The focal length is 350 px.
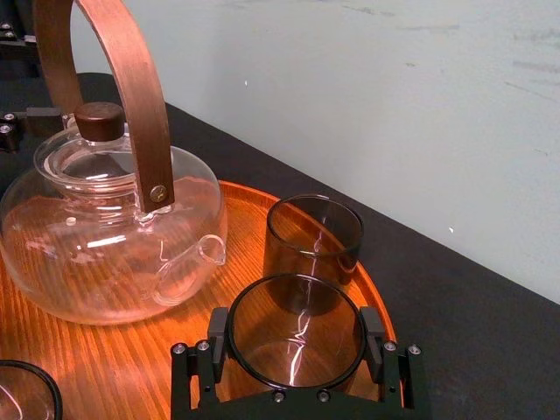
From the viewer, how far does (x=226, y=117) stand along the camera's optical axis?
0.512 m

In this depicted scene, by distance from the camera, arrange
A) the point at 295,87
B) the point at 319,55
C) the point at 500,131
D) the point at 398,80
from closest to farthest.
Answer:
the point at 500,131
the point at 398,80
the point at 319,55
the point at 295,87

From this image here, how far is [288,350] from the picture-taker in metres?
0.197

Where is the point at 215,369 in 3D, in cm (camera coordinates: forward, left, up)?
(14.8, 2.9, -6.7)

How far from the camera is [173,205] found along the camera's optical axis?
0.673 feet

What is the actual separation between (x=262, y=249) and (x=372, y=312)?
14.4cm

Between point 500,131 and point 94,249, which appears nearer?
point 94,249

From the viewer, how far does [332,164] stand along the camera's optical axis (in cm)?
41.1

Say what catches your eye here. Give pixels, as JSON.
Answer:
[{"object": "glass", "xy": [297, 344]}]

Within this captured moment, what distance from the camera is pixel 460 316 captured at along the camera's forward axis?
270 mm

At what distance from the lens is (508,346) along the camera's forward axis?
25.0 cm

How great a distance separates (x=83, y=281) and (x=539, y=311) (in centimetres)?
34.1

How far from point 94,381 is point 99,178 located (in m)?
0.117

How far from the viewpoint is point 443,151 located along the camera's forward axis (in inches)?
12.56

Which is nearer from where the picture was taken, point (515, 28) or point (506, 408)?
point (506, 408)

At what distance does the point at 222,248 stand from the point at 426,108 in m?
0.242

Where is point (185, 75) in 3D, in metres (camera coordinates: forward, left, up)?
(0.542, 0.153, 0.221)

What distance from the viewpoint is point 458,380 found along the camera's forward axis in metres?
0.224
